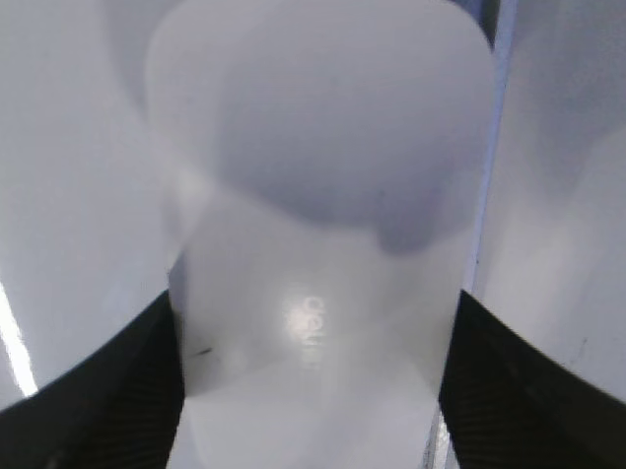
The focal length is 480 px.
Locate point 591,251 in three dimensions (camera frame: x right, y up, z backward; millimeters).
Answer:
(98, -6, -172)

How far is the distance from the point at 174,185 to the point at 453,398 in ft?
0.243

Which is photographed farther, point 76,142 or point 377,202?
point 76,142

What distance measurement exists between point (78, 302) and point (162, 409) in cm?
8.0

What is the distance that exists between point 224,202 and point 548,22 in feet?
0.343

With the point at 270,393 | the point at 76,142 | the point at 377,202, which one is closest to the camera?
the point at 377,202

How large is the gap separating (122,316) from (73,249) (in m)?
0.029

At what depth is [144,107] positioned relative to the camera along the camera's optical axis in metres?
0.132

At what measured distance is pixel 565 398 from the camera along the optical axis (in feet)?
0.242

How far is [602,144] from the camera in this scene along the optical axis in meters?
0.152

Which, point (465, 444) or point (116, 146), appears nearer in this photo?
point (465, 444)

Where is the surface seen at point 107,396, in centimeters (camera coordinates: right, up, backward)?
(-3.1, -2.5, -7.5)

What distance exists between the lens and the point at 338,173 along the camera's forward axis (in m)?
0.091

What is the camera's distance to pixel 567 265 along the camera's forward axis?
0.174m

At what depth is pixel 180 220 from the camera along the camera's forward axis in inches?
3.72

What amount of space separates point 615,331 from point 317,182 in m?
0.163

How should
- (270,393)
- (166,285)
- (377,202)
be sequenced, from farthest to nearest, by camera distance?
1. (166,285)
2. (270,393)
3. (377,202)

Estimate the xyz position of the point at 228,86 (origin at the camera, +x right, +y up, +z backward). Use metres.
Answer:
(-0.015, 0.026, -0.085)

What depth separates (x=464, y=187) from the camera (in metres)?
0.093

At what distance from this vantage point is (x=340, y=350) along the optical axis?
0.108 m

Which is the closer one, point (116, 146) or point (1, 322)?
point (116, 146)

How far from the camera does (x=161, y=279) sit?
0.160 metres

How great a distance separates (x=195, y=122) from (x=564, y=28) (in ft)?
0.355
